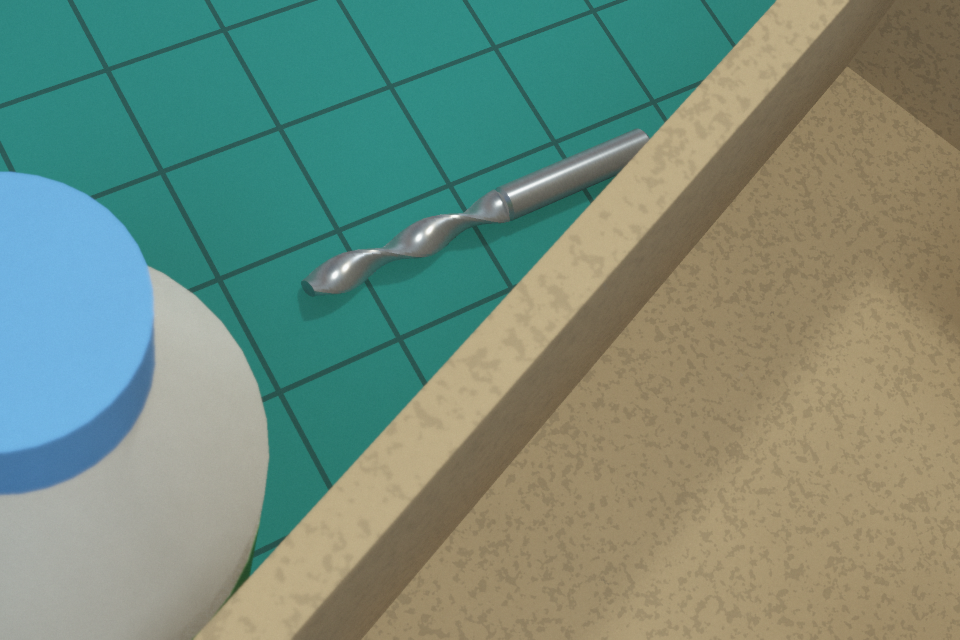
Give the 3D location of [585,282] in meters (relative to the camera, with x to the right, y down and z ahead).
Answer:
(0.013, -0.005, 0.175)

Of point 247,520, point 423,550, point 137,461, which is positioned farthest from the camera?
point 423,550

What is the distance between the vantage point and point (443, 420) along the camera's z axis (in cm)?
16.4

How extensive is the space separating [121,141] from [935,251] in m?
0.182

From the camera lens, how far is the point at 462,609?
27.5cm

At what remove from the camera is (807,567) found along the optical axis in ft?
0.959

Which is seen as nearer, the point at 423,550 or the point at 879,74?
the point at 423,550

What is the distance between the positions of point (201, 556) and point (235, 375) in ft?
0.077

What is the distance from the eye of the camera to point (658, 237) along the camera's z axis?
0.204 m

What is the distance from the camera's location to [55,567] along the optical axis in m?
0.157

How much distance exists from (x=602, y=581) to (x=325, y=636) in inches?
4.09

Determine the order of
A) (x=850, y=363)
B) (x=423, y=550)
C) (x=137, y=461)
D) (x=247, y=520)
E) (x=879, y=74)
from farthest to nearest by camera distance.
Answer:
(x=879, y=74) → (x=850, y=363) → (x=423, y=550) → (x=247, y=520) → (x=137, y=461)

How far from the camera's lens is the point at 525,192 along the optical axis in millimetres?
310

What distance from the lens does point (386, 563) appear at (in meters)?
0.192

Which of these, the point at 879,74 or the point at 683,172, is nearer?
the point at 683,172

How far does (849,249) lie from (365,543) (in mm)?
199

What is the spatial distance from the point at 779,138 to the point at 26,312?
20.3cm

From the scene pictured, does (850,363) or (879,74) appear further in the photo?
(879,74)

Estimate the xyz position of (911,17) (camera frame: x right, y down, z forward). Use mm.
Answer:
(97, -68, 325)

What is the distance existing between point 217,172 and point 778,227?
0.124 m

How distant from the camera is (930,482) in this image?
0.305 metres

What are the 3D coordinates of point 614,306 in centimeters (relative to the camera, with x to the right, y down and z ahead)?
(2.1, -0.2, 22.6)

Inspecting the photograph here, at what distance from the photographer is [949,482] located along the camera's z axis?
306 mm
